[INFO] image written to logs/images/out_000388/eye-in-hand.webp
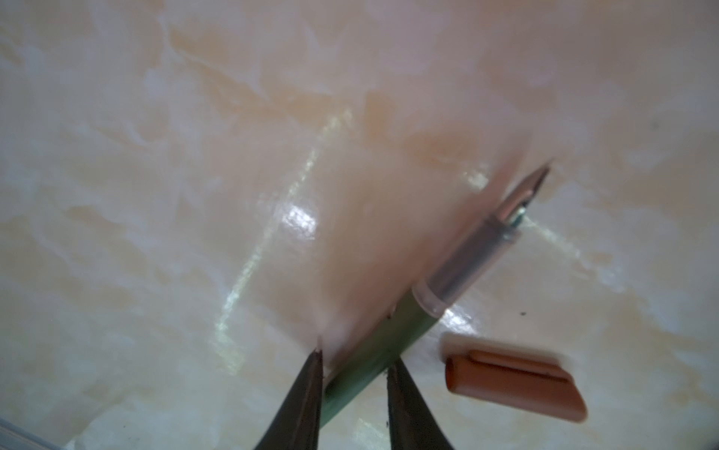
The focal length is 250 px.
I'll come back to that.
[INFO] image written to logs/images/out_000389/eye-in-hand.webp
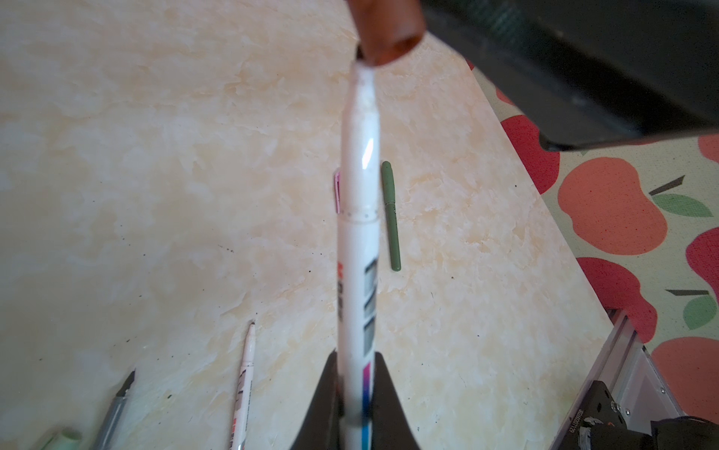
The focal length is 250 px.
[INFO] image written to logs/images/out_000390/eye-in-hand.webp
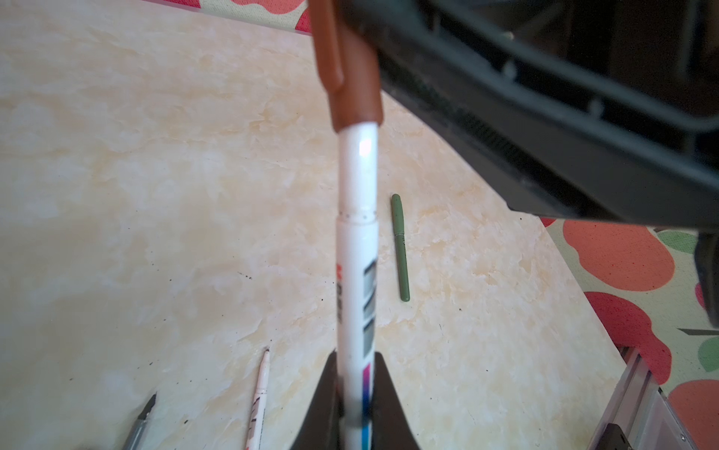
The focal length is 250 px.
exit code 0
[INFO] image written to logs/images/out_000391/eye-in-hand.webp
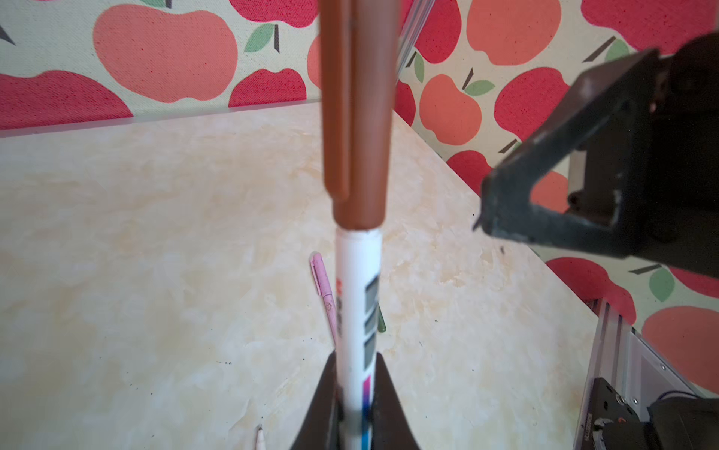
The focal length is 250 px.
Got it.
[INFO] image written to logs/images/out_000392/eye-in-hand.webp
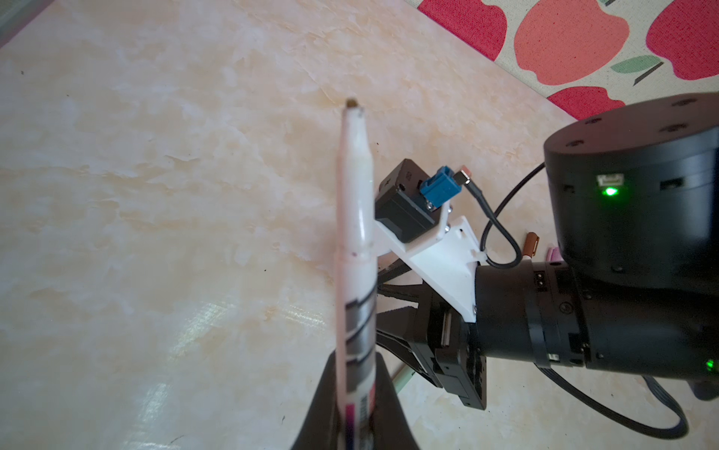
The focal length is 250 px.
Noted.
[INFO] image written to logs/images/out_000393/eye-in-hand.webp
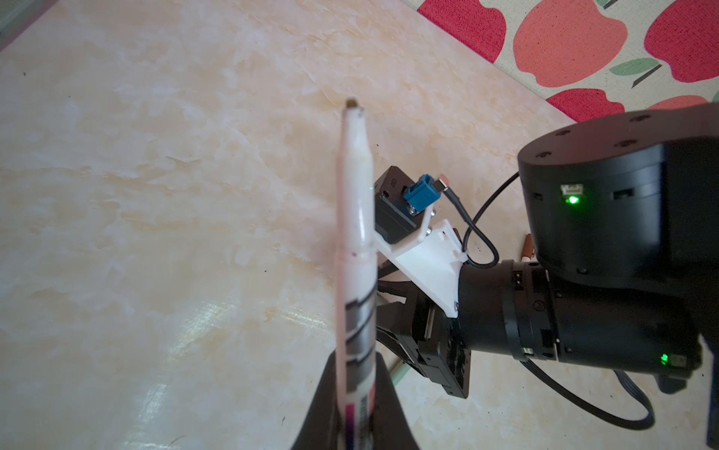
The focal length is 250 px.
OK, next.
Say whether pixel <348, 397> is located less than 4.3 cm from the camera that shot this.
No.
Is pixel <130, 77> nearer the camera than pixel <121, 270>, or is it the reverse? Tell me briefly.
Going with pixel <121, 270>.
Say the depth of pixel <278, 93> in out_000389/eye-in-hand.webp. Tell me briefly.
Estimated at 31.8 cm.
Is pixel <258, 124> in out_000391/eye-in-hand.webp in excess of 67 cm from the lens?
No.
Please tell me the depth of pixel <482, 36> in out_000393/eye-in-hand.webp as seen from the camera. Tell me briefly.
Estimated at 48.7 cm.
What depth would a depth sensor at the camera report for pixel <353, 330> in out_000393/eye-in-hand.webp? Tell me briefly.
Approximately 5.8 cm.
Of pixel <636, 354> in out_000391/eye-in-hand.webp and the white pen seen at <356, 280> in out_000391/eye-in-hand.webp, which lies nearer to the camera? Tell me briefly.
Closer: the white pen seen at <356, 280> in out_000391/eye-in-hand.webp
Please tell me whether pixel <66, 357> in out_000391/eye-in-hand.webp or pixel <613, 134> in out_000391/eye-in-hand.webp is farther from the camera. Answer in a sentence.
Pixel <66, 357> in out_000391/eye-in-hand.webp lies farther out.
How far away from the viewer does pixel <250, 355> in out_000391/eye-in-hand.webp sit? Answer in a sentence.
It's 26.8 cm away.
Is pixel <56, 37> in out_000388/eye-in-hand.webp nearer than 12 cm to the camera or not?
Yes.
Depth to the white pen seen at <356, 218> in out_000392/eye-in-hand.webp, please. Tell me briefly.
Depth: 5.4 cm.
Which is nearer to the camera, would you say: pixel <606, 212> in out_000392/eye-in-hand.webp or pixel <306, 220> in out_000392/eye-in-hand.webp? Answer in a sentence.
Pixel <606, 212> in out_000392/eye-in-hand.webp is in front.
